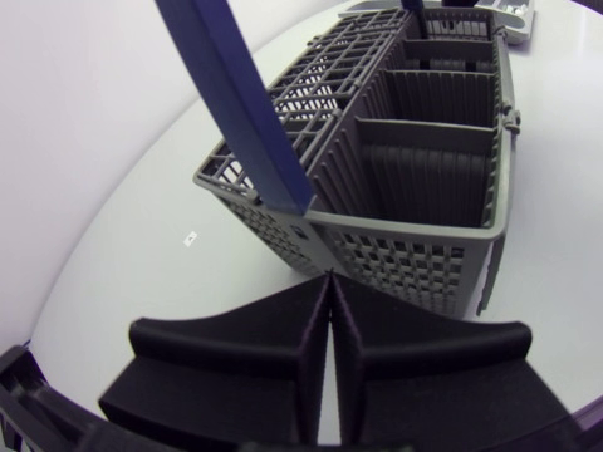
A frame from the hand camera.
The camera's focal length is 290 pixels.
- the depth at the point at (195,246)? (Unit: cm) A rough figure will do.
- The depth is 31 cm.
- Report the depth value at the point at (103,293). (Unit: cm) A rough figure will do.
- 35 cm or so.
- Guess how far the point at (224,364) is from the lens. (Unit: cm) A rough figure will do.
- The depth is 4 cm.
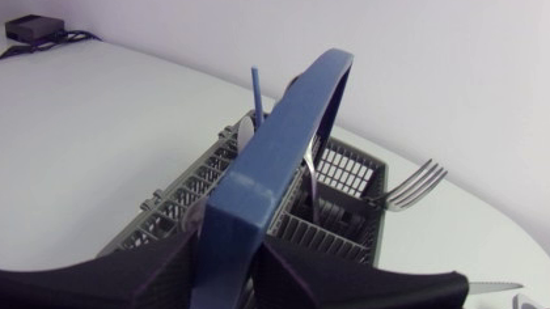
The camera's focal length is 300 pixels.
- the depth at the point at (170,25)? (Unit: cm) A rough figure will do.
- The depth is 62 cm.
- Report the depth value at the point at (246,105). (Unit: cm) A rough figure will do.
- 56 cm or so.
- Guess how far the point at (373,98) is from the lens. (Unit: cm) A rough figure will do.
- The depth is 55 cm.
